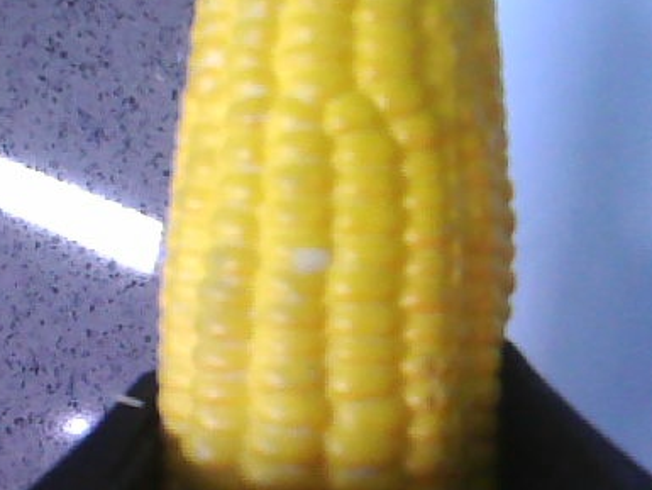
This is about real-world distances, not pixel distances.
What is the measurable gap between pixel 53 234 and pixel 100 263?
0.075 ft

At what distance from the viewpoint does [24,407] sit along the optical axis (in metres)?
0.26

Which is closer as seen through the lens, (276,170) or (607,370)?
(276,170)

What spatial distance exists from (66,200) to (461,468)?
0.20 m

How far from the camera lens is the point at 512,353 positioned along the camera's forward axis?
0.343 ft

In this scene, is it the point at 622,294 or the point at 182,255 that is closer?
the point at 182,255

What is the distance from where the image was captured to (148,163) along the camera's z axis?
239 mm

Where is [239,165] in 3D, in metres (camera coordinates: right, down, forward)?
(-0.010, -0.009, 0.092)

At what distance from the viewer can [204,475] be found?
0.278 feet

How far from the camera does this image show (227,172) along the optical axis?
9.3 cm

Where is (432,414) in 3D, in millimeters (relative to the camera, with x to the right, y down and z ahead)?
(11, 18, 88)

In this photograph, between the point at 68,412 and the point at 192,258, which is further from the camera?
the point at 68,412

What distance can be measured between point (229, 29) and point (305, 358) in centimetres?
4.0

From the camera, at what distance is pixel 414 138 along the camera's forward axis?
9.2 cm

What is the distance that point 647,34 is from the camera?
16.8 centimetres

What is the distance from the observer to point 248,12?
97mm

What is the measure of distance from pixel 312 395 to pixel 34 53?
220mm

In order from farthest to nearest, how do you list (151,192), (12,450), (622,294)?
(12,450) → (151,192) → (622,294)

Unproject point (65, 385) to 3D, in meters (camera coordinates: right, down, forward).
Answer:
(-0.077, 0.041, 0.249)

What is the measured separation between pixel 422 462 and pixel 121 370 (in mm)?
168

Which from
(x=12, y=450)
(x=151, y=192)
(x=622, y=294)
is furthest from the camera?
(x=12, y=450)

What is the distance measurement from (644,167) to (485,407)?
0.300ft

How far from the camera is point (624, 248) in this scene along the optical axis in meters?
0.17
